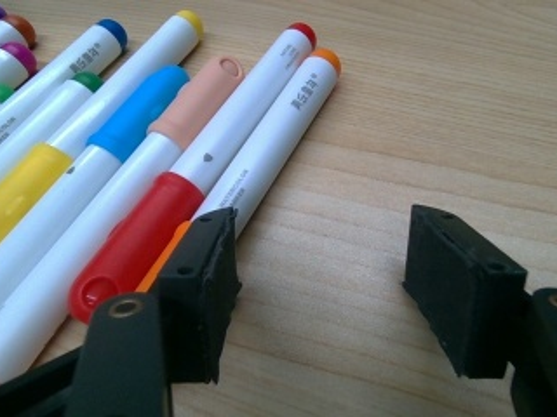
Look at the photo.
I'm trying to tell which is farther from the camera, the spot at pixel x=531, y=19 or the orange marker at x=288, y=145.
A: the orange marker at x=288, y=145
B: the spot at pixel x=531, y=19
B
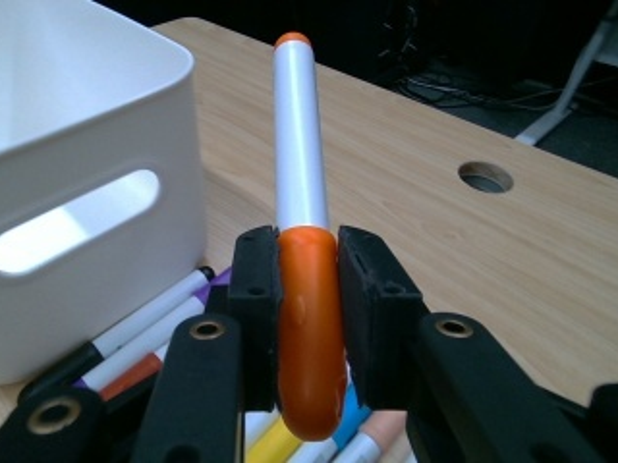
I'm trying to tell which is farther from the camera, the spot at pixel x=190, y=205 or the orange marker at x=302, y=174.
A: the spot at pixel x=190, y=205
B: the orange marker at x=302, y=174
A
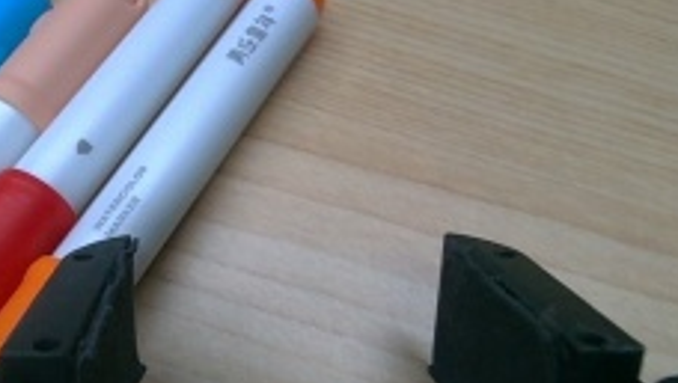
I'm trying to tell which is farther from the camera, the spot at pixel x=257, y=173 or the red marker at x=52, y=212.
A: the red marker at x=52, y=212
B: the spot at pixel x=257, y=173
B
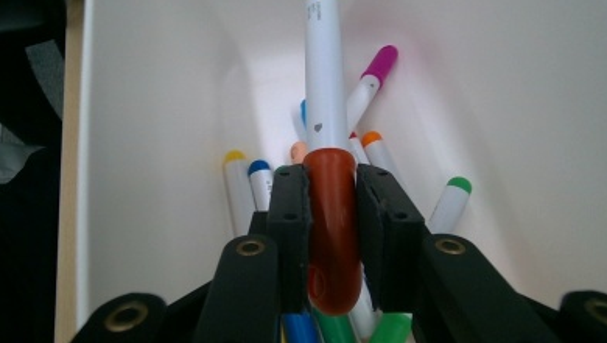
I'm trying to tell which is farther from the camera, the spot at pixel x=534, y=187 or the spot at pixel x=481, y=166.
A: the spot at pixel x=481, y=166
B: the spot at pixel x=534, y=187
A
